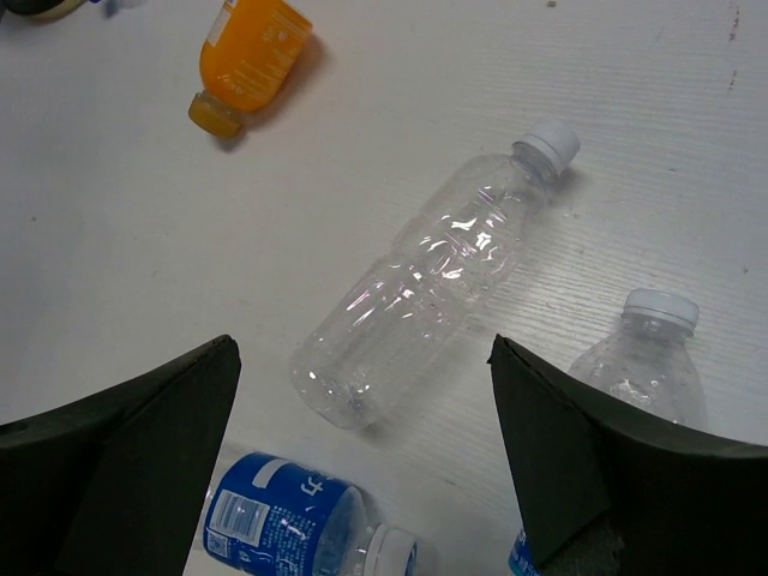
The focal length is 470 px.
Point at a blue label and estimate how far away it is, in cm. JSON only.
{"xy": [273, 504], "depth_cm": 25.6}
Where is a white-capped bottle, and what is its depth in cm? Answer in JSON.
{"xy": [451, 255], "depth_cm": 26.6}
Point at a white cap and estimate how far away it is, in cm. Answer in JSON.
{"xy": [550, 135], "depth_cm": 25.9}
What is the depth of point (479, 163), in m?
0.261
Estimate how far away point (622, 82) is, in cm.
29.3
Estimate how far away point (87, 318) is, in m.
0.428
